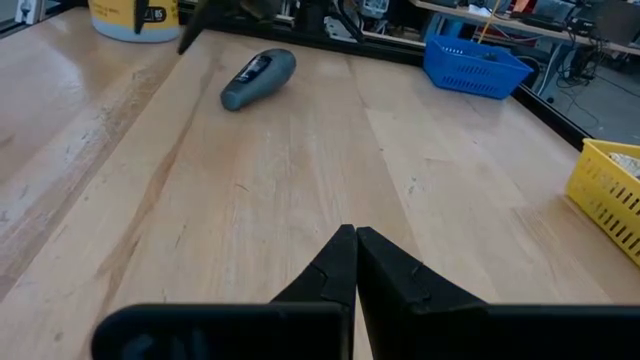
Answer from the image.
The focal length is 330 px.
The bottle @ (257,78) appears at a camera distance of 351 mm.
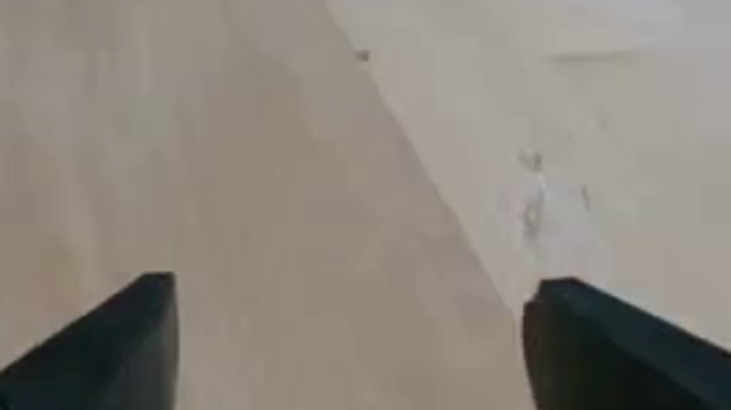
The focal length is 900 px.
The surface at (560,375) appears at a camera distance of 100 mm.
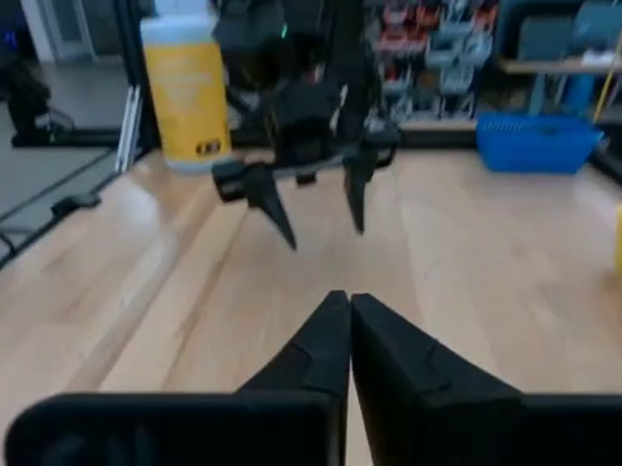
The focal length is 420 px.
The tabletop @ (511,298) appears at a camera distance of 377 mm.
